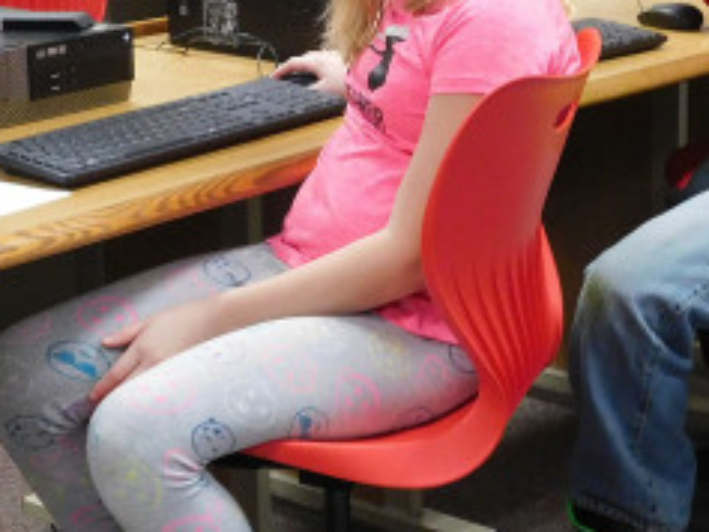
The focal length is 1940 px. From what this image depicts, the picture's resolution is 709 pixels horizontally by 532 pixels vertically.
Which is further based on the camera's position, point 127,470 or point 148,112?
point 148,112

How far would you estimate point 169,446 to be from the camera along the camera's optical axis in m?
1.78

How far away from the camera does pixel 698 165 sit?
2.86m

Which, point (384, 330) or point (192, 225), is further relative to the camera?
point (192, 225)

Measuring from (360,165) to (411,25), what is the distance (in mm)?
152

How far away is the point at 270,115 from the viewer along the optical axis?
2189mm

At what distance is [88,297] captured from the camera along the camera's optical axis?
2048 mm

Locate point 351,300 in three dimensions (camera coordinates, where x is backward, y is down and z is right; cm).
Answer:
(-189, 3, 0)

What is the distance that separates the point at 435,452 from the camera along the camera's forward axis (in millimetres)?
1832

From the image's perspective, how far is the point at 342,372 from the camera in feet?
6.05

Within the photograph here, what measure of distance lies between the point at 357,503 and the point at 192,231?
52 centimetres

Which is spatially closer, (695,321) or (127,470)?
(127,470)

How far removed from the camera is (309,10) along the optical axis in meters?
2.56

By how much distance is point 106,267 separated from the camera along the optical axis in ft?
8.64

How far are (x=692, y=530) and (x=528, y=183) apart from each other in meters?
1.00

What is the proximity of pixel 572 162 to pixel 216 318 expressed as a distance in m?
1.31

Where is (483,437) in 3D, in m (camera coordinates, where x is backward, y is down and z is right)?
(-1.85, 0.16, 0.12)

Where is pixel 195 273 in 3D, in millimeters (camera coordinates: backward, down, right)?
(-2084, 8, -170)

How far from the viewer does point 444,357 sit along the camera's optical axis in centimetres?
190

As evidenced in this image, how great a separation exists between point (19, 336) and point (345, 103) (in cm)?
49

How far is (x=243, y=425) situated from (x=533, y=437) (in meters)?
1.42
